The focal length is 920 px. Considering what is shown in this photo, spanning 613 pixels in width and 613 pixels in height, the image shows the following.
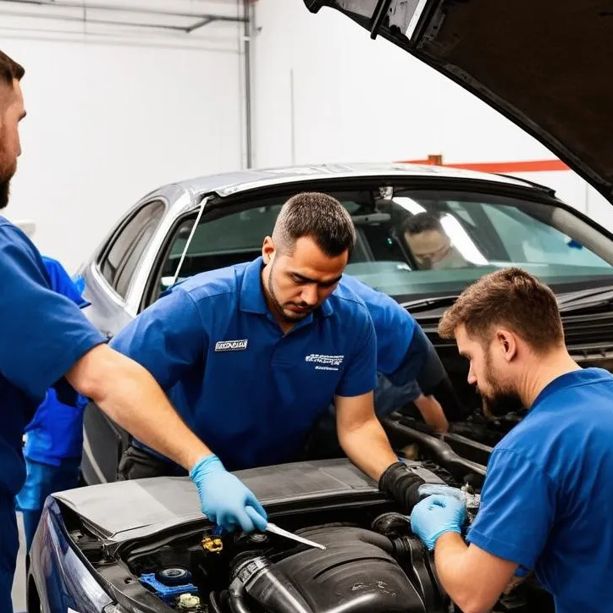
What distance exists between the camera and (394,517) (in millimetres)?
2210

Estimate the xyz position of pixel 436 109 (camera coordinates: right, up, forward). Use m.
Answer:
(1.04, 1.57, 7.42)

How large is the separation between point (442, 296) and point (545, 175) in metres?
3.41

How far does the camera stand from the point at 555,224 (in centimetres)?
374

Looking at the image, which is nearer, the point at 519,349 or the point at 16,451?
the point at 519,349

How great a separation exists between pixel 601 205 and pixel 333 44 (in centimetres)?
378

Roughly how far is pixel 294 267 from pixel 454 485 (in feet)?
2.29

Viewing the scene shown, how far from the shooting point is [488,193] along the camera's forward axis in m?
3.81

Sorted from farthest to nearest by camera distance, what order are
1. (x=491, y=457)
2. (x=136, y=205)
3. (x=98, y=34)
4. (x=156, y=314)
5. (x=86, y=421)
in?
(x=98, y=34)
(x=136, y=205)
(x=86, y=421)
(x=156, y=314)
(x=491, y=457)

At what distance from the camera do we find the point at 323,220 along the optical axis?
7.80 ft

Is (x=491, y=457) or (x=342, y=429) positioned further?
(x=342, y=429)

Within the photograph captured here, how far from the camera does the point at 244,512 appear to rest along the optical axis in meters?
2.00

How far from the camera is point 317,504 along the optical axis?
225 cm

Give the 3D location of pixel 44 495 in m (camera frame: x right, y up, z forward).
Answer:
(-0.98, -0.70, 3.42)

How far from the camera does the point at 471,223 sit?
3694 millimetres

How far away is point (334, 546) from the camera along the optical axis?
2005 mm

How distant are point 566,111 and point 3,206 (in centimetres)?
130

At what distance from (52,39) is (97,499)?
835 centimetres

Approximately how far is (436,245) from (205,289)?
123 centimetres

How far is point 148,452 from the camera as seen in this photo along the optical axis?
265 centimetres

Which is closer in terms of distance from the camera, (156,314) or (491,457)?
(491,457)

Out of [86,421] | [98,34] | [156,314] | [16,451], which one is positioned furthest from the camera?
[98,34]

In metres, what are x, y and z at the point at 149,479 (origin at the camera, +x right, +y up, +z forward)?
(-0.41, -0.45, 2.40)
